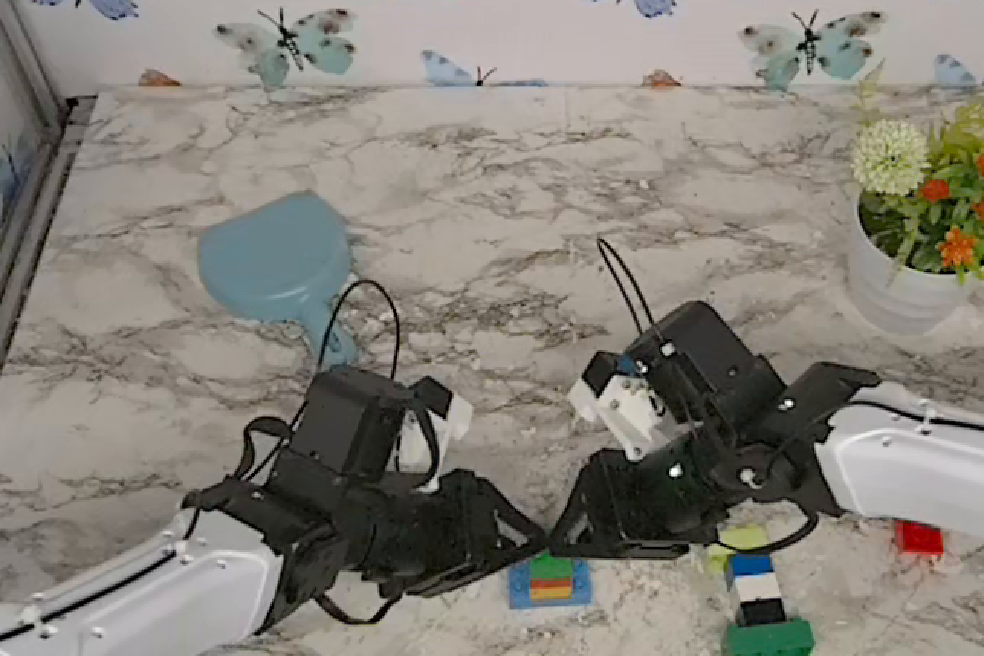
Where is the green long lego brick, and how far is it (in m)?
(747, 647), 0.858 m
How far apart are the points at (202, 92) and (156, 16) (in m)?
0.106
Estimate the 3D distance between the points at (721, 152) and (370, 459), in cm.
60.5
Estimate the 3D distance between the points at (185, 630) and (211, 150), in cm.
71.8
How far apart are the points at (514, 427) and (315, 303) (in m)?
0.222
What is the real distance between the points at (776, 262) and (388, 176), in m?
0.400
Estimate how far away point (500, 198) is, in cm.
115.8
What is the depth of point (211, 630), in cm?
58.1
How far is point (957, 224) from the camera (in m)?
0.953
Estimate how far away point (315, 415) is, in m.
0.705
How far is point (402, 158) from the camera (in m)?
1.198
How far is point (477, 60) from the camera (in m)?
1.245
